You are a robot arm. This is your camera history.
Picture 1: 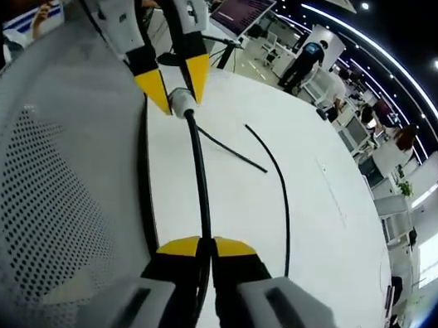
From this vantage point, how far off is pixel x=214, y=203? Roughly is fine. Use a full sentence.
Along the camera's viewing axis, pixel x=214, y=203 is 0.3 m out.
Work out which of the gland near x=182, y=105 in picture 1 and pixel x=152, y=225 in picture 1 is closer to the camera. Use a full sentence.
Comparing the gland near x=182, y=105 in picture 1 and pixel x=152, y=225 in picture 1, the smaller distance from the camera belongs to the gland near x=182, y=105 in picture 1.
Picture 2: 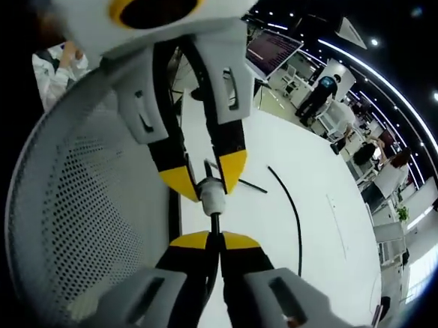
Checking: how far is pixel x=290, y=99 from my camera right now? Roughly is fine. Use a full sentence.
The distance from the camera to pixel x=290, y=99 is 4.4 m.
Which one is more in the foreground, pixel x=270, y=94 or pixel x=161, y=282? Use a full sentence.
Between pixel x=270, y=94 and pixel x=161, y=282, the lens is nearest to pixel x=161, y=282.
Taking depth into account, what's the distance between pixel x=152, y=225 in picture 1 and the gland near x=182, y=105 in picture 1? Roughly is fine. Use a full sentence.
A string stretched from pixel x=152, y=225 in picture 1 to the gland near x=182, y=105 in picture 1 would measure 0.2 m.
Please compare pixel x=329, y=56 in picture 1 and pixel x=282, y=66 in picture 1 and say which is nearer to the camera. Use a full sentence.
Looking at pixel x=329, y=56 in picture 1 and pixel x=282, y=66 in picture 1, what sits nearer the lens is pixel x=282, y=66 in picture 1.
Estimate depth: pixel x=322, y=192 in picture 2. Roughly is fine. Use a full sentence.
The photo places pixel x=322, y=192 in picture 2 at a depth of 0.5 m.
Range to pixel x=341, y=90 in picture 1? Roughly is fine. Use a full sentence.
The distance between the camera and pixel x=341, y=90 in picture 1 comes out to 2.3 m.
